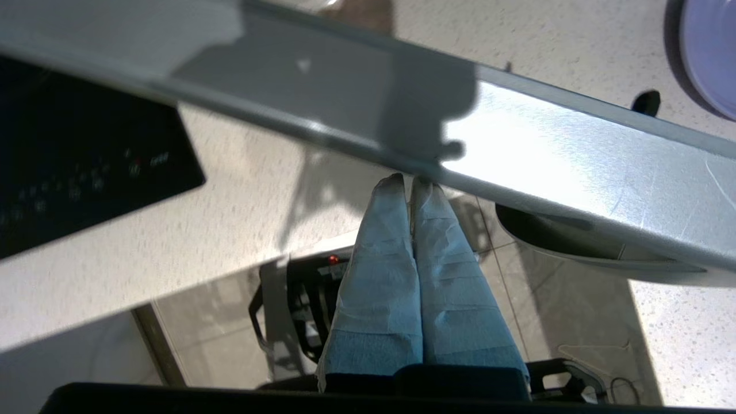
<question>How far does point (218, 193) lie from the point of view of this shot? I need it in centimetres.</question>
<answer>39.1 centimetres</answer>
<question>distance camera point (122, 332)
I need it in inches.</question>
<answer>44.1 inches</answer>
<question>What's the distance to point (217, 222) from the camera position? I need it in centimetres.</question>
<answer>39.6 centimetres</answer>
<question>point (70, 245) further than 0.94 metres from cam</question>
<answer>No</answer>
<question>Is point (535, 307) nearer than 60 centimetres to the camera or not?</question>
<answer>No</answer>
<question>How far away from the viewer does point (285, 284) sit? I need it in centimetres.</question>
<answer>97.5 centimetres</answer>
